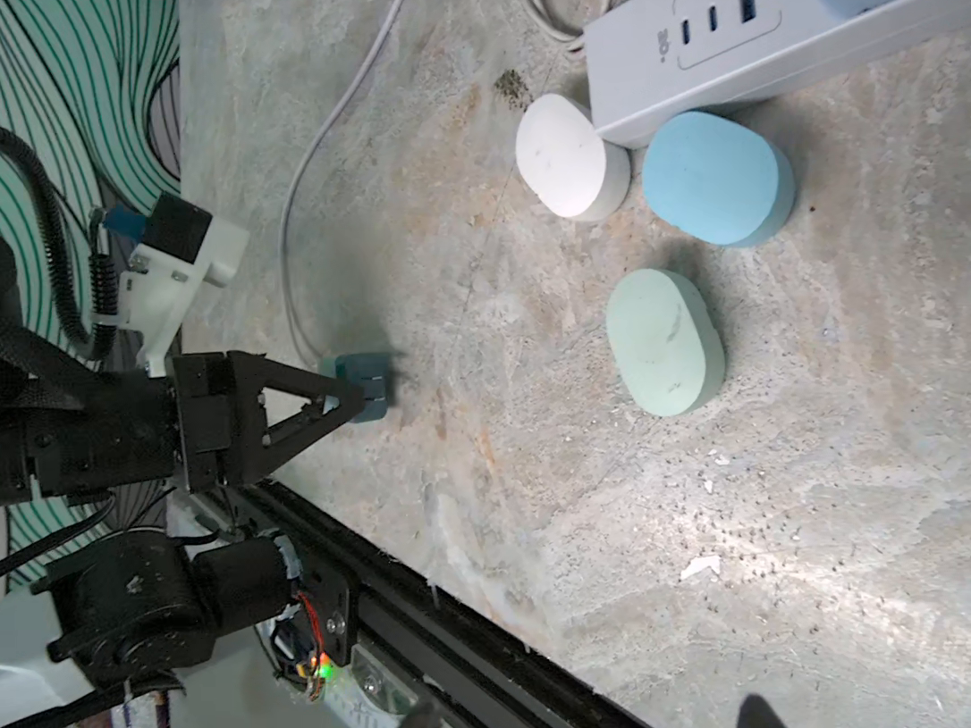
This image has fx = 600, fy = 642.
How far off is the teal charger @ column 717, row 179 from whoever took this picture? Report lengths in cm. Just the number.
22.4
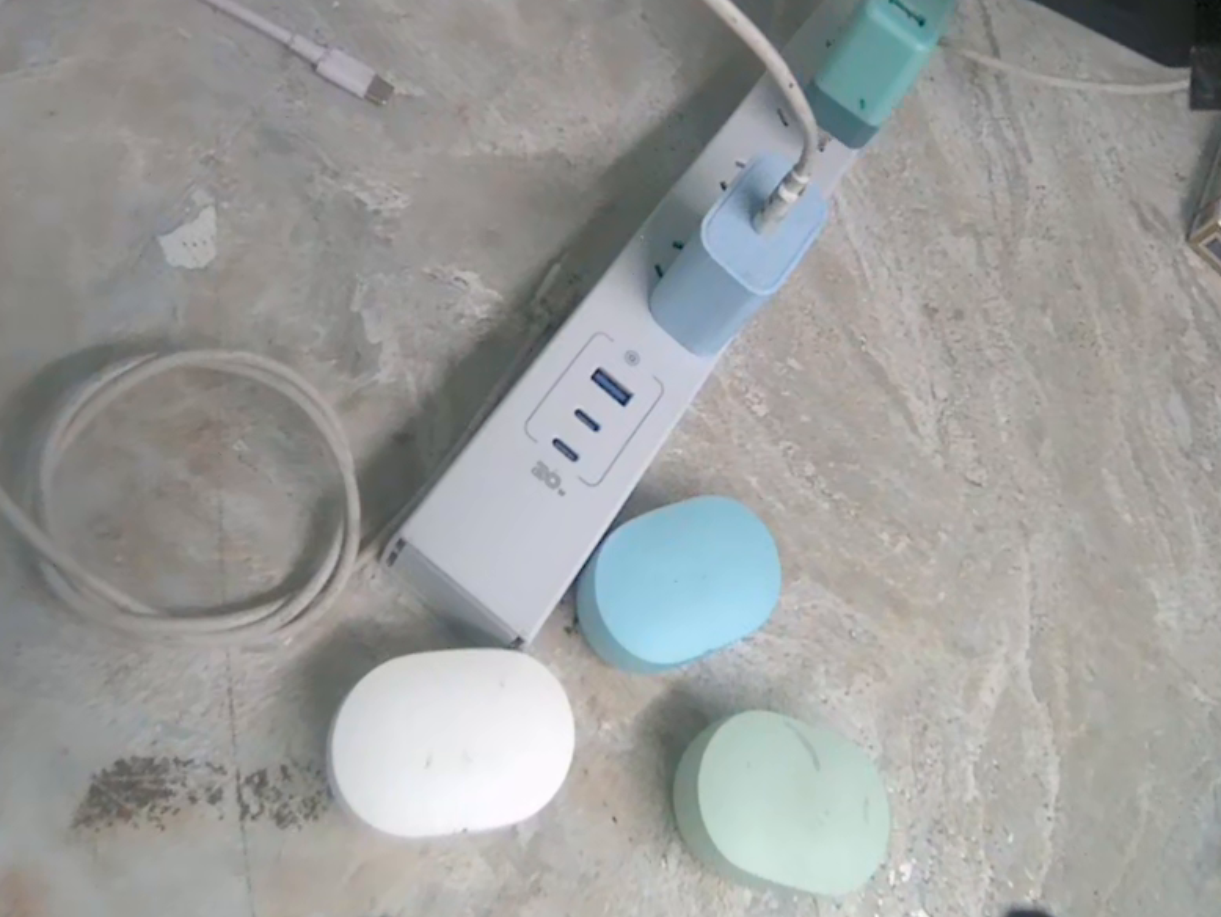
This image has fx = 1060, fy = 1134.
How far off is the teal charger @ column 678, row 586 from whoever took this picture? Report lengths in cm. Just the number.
29.4
